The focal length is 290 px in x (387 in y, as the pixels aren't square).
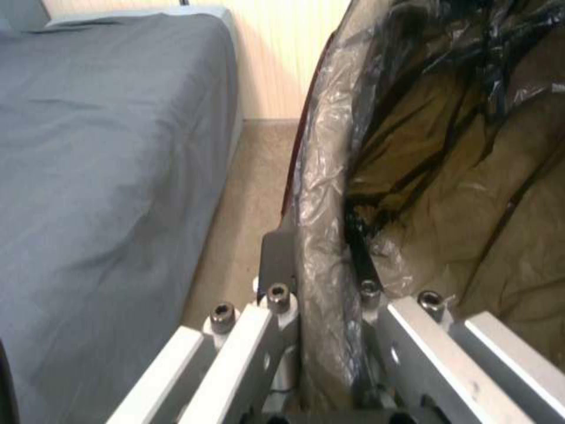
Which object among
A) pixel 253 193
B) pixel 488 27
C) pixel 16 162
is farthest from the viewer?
pixel 253 193

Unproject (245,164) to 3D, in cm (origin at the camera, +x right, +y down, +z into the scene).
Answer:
(-10.5, -11.2, 84.6)

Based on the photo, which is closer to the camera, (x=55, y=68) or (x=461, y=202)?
(x=461, y=202)

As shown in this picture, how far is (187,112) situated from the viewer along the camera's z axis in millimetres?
513

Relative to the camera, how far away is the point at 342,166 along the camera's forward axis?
0.347 feet

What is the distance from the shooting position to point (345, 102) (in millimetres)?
111

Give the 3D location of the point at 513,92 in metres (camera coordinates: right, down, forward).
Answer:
(0.145, -0.058, 0.177)

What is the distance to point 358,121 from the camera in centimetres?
11.3

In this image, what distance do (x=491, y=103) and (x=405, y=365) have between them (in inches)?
6.59

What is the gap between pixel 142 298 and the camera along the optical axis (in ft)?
1.261

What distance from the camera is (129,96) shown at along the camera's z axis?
1.616 feet

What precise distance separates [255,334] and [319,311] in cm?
2.2

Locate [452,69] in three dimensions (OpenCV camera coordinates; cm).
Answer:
(10.4, -6.6, 17.2)

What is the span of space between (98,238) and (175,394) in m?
0.325

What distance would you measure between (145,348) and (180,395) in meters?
0.364

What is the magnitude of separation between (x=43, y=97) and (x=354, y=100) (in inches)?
25.27

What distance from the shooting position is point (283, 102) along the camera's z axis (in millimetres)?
905

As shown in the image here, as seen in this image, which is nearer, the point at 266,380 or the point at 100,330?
the point at 266,380

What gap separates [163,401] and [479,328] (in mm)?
85

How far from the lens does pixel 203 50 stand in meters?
0.602

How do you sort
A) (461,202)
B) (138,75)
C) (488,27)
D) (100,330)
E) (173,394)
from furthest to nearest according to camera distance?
(138,75) > (100,330) > (461,202) > (488,27) > (173,394)

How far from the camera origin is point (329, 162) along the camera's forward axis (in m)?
0.106

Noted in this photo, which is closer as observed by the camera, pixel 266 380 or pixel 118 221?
pixel 266 380
